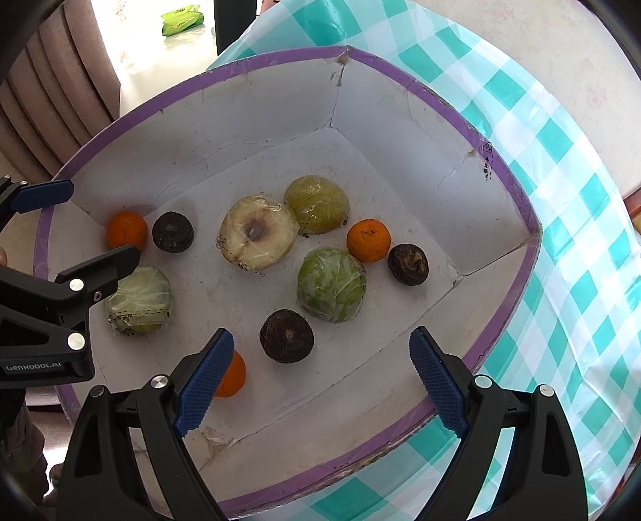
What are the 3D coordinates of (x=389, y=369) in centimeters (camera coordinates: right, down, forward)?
(4.7, 7.2, 15.7)

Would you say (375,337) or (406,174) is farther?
(406,174)

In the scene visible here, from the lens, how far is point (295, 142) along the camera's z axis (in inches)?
10.35

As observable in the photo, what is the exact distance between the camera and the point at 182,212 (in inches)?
8.71

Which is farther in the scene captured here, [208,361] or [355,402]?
[355,402]

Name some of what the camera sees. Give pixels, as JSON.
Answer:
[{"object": "checked cloth", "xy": [569, 281]}]

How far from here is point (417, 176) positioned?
0.22m

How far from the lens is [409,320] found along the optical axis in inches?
8.40

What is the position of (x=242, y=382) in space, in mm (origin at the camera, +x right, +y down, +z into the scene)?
(-61, 89, 166)

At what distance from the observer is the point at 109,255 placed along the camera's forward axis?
86 mm

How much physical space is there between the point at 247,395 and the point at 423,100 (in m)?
0.29

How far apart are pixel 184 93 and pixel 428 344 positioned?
23.8 cm

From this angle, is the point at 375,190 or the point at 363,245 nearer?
the point at 363,245

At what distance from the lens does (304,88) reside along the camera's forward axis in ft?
0.67

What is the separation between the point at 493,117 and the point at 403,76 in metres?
0.22

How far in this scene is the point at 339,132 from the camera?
0.896 ft

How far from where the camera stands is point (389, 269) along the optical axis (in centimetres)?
22.6

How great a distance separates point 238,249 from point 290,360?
94 millimetres
